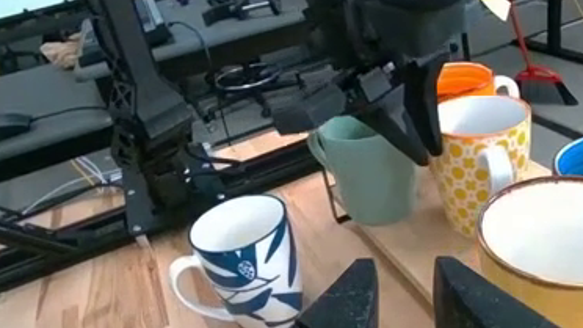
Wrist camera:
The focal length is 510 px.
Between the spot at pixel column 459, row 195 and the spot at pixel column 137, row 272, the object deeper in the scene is the spot at pixel column 137, row 272.
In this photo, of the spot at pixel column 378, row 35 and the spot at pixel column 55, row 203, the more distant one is the spot at pixel column 55, row 203.
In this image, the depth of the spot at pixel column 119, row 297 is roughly 57.1 cm.
